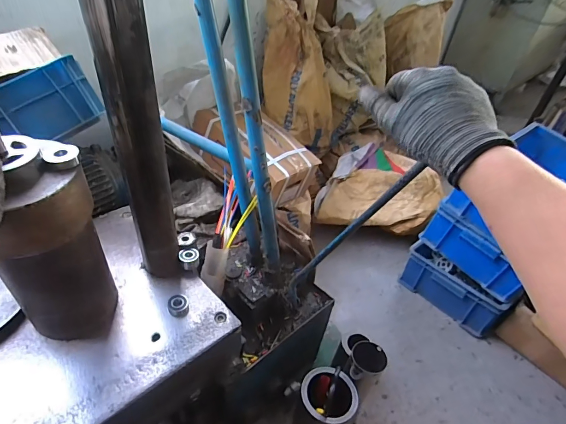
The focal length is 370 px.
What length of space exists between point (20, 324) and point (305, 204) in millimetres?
894

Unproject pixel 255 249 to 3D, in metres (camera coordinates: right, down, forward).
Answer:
(-0.060, 0.079, 0.748)

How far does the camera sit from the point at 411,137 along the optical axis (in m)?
0.38

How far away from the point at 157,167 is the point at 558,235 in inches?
17.52

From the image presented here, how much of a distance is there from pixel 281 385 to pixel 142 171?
627mm

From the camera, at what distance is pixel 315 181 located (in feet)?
4.79

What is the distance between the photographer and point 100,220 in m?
0.71

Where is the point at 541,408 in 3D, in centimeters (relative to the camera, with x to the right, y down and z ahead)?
(66.1, 50.9, 97.9)

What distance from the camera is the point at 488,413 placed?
0.96 m

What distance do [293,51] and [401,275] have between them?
0.83m

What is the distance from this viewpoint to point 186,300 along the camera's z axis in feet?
1.92

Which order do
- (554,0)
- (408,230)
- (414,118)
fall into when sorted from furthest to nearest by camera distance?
(554,0) > (408,230) > (414,118)

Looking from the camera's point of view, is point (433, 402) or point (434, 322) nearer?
point (433, 402)

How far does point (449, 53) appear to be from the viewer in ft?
8.42

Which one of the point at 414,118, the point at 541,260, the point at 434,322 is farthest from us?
the point at 434,322

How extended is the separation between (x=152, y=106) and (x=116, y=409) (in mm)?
394

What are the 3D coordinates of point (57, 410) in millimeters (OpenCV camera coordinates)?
(-296, 260, 436)

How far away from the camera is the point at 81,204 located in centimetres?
43.4

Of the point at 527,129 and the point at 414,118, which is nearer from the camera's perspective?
the point at 414,118

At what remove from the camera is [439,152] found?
1.183ft

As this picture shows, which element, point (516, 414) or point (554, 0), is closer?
point (516, 414)

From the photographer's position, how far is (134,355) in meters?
0.51

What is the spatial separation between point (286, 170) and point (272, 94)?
1.252ft
